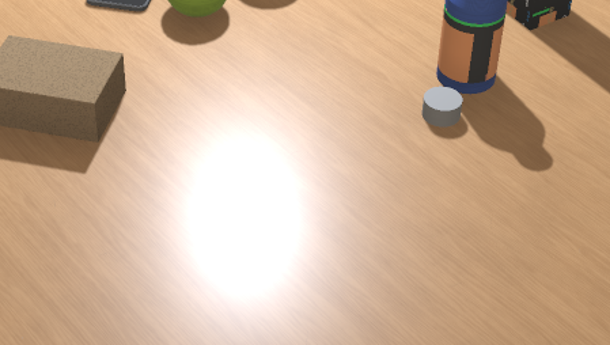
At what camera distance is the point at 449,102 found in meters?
1.316

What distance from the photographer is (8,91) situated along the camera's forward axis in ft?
4.156

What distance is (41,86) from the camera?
1.271 metres

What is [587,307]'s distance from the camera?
113.9cm

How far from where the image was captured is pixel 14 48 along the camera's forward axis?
1317mm

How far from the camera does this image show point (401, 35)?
1440 millimetres

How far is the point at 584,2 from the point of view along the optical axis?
150.1 centimetres

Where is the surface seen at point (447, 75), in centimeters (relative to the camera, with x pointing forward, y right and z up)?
(135.9, 15.5, 10.5)

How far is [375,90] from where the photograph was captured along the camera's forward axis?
136.4cm

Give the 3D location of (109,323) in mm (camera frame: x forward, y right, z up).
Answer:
(1109, -172, -133)

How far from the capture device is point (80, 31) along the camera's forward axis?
4.690 feet
